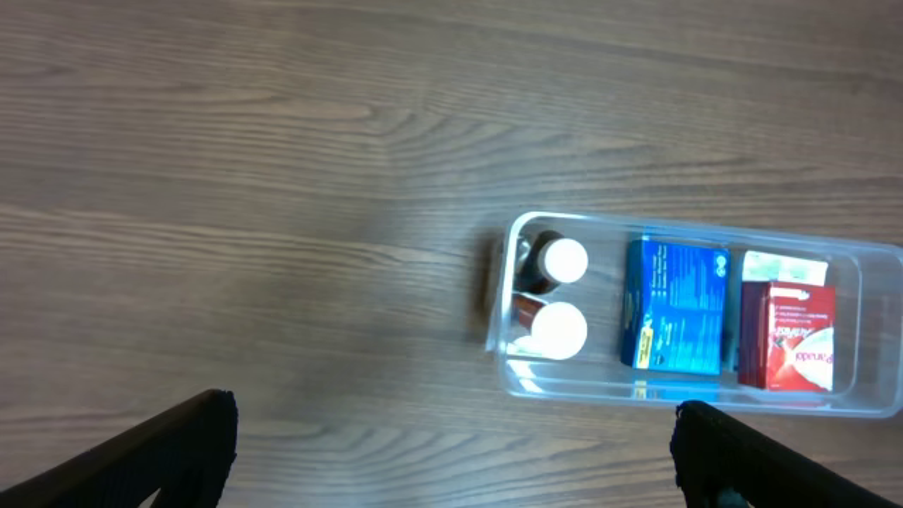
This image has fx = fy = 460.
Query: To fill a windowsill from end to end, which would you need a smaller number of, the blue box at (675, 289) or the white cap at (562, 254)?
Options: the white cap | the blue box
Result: the blue box
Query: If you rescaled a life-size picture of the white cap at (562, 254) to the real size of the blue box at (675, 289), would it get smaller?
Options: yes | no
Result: no
